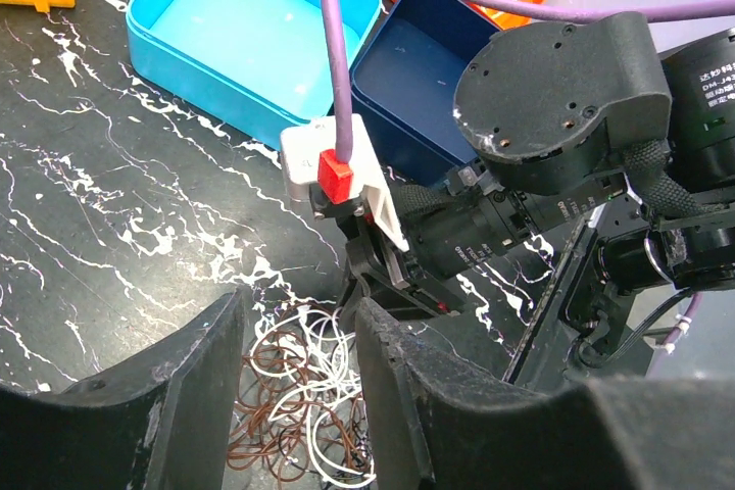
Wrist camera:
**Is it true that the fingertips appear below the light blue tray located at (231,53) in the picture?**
yes

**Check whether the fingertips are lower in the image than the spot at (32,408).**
no

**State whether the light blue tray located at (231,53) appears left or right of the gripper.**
left

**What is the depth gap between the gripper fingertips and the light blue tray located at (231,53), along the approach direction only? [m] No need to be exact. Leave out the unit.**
0.34

